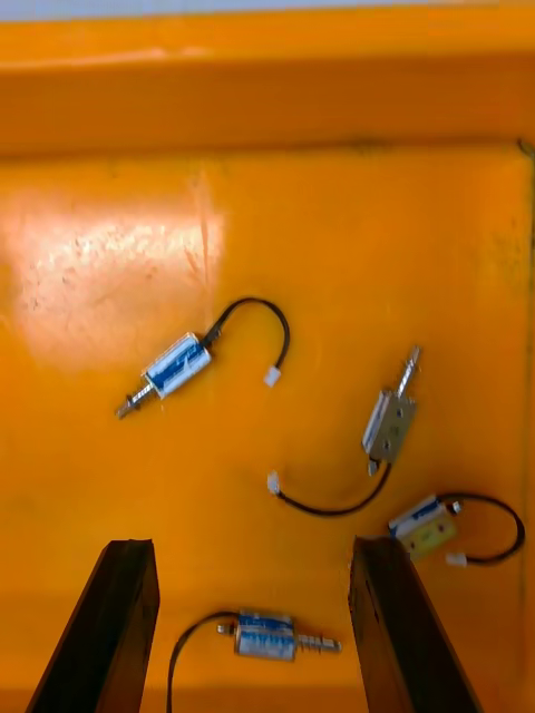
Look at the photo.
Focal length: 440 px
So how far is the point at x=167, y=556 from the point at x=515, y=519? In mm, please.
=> I'd say 165 millimeters.
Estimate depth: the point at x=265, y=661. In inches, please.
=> Depth: 8.8 inches.
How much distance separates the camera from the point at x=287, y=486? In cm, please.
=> Looks like 21.4 centimeters.
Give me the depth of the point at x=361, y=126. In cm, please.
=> The camera is 18.3 centimeters from the point at x=361, y=126.
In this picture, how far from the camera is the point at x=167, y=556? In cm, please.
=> Roughly 21.9 centimeters.
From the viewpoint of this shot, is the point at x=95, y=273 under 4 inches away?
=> No.
